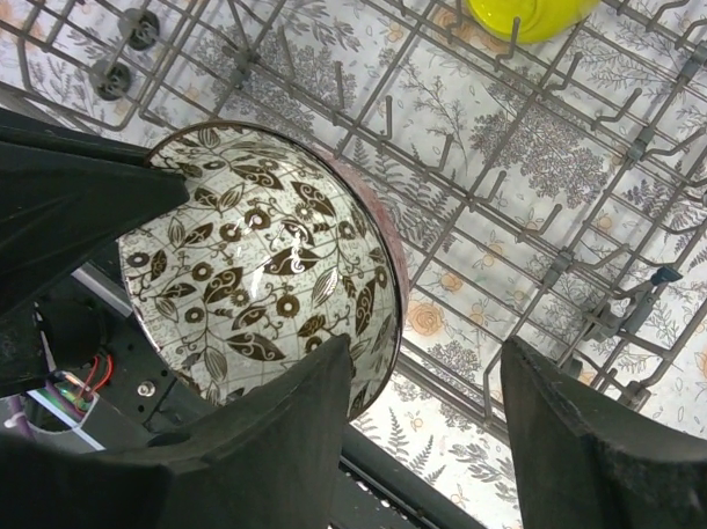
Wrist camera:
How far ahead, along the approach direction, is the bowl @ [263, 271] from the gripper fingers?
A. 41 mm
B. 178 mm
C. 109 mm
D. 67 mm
D. 67 mm

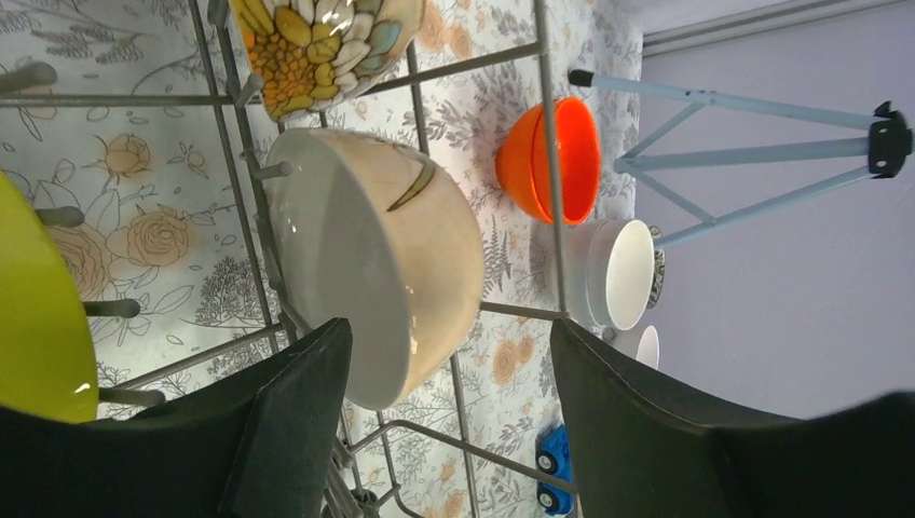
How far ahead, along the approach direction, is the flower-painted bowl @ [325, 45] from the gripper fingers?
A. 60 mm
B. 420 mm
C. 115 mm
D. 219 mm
A. 60 mm

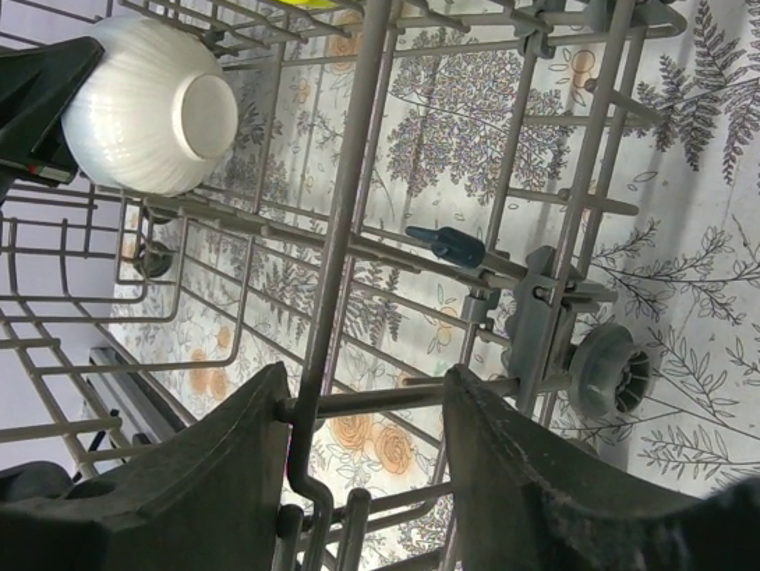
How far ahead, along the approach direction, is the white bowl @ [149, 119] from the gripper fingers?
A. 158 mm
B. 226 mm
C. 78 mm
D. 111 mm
B. 226 mm

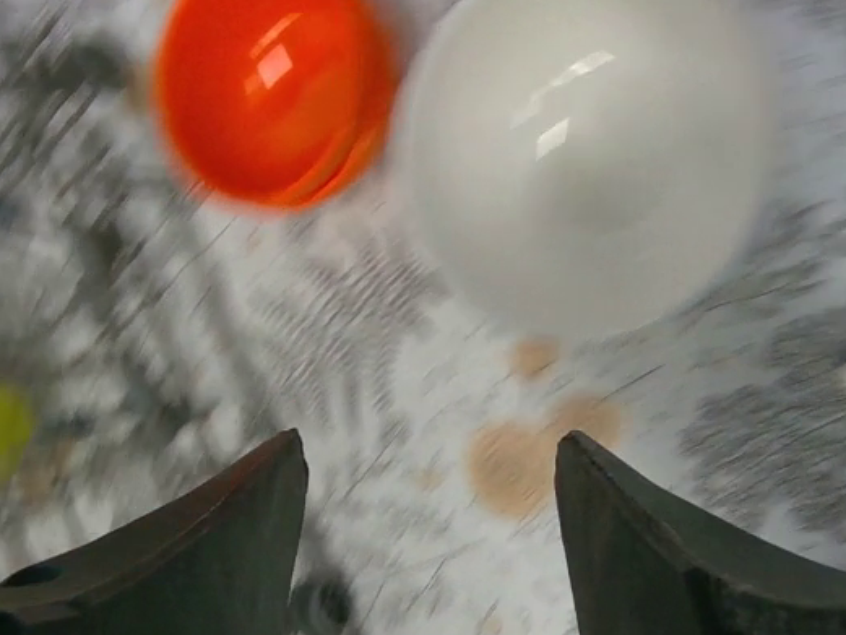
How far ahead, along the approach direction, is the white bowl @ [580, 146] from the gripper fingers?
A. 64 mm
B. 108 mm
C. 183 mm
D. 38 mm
B. 108 mm

